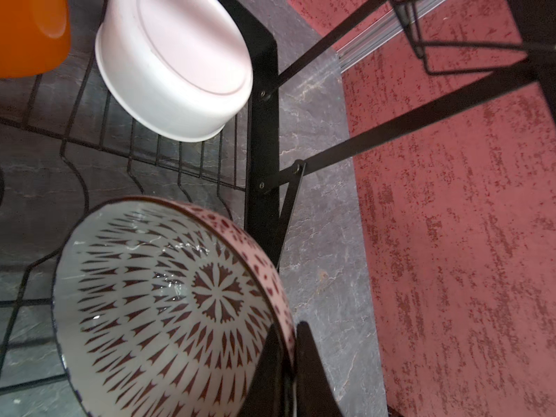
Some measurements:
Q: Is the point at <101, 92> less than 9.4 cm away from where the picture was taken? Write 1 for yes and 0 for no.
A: 0
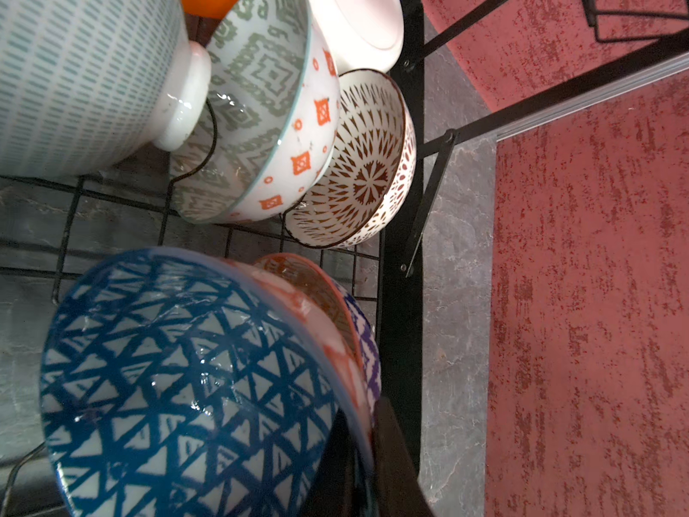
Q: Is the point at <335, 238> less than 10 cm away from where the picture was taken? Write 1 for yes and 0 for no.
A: 0
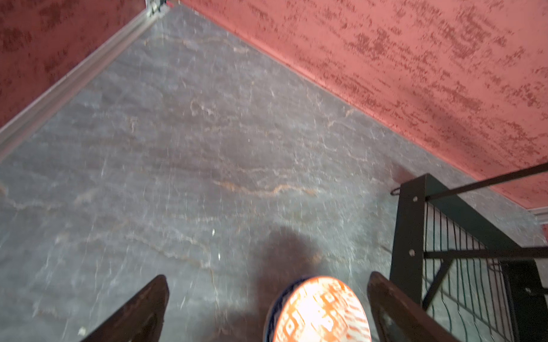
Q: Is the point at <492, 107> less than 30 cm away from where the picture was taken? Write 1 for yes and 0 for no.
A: 0
